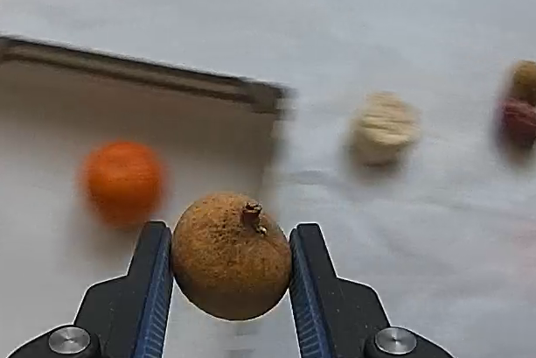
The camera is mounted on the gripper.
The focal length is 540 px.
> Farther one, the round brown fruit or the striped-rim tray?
The striped-rim tray
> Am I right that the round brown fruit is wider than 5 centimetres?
No
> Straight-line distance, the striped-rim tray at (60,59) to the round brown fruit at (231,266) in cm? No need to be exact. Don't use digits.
Fifteen centimetres
